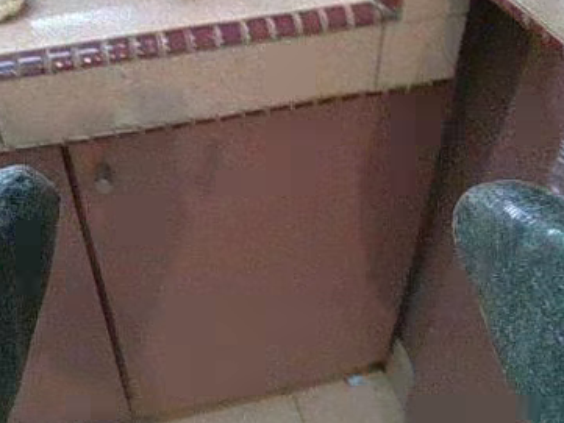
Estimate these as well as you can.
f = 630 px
Input: What's the range from the camera to the point at (x=292, y=63)? Round it. Don't use digits.
Output: Forty-seven centimetres.
Input: I want to know how far the point at (x=414, y=35) is from the camera. Round it. Don't use digits.
Output: Forty-eight centimetres.
Input: Camera distance of the point at (x=116, y=225)? Round it. Don't use digits.
Output: Sixty centimetres.
